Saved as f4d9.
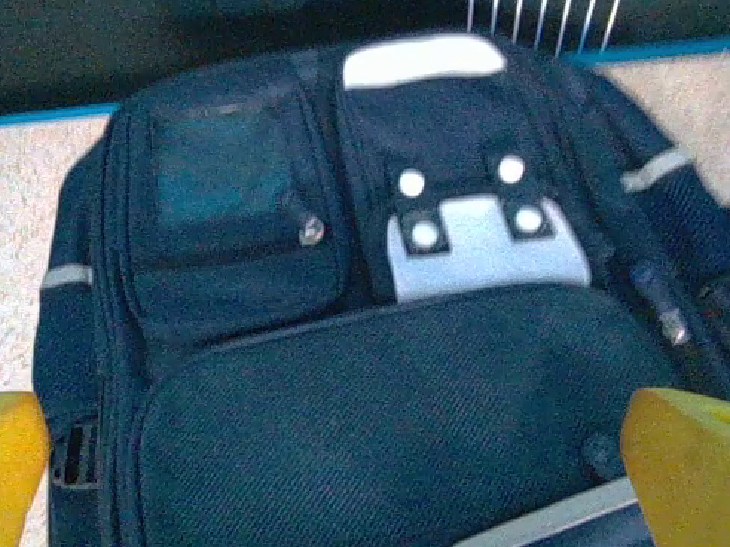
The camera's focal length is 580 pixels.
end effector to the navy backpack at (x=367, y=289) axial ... 18.5 centimeters.
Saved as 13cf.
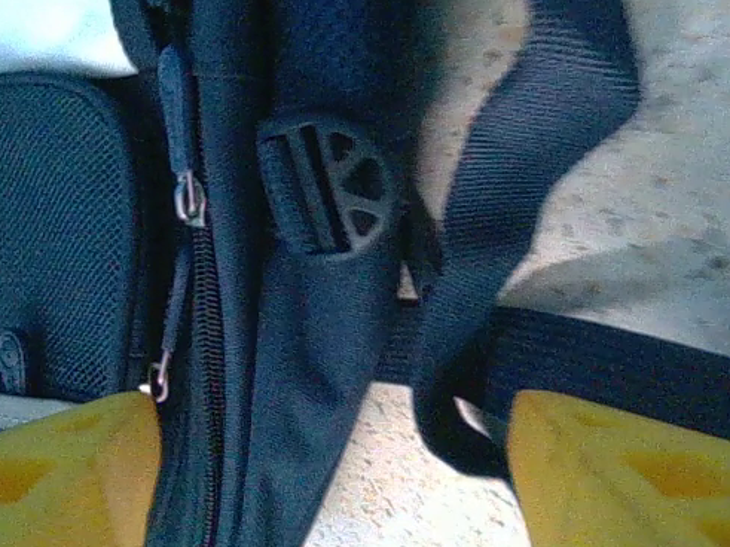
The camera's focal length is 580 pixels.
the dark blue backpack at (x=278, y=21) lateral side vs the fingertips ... Left.
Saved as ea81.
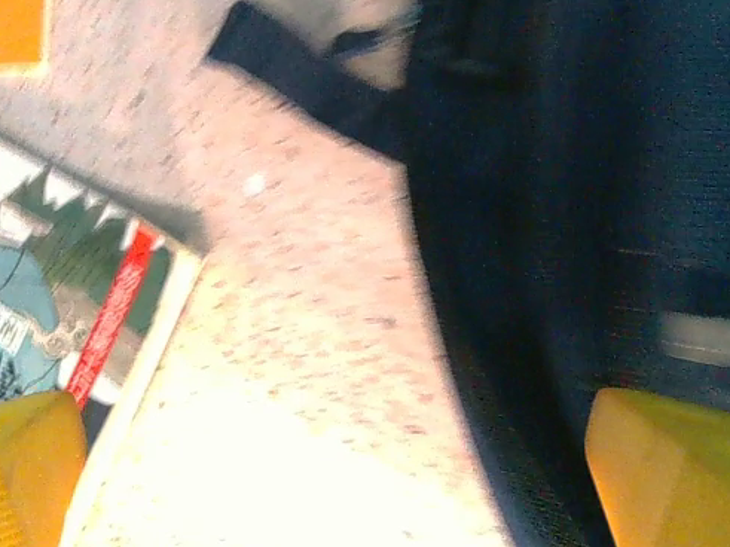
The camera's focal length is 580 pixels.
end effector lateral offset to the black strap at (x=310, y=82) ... Left by 0.7 centimeters.
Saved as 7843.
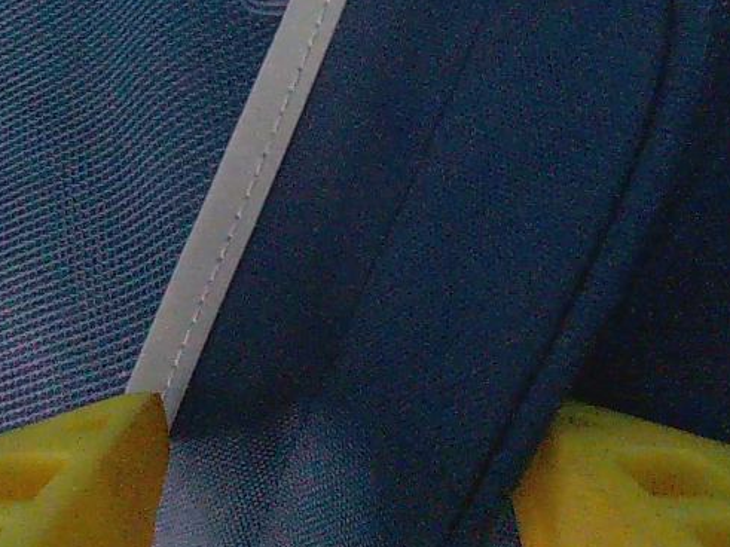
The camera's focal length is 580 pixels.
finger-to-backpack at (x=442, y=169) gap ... 4.3 centimeters.
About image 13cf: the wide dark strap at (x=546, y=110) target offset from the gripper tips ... Right by 3.8 centimeters, up by 4.1 centimeters and forward by 3.4 centimeters.
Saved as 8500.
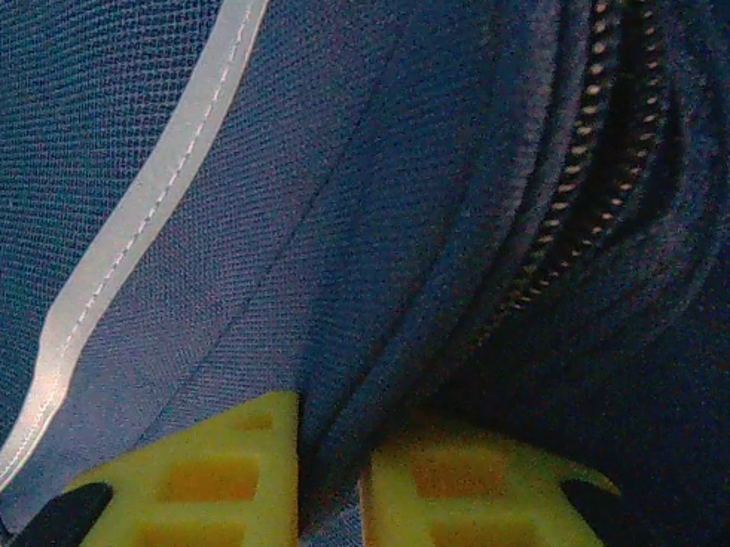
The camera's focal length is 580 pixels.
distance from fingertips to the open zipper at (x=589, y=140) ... 5.8 centimeters.
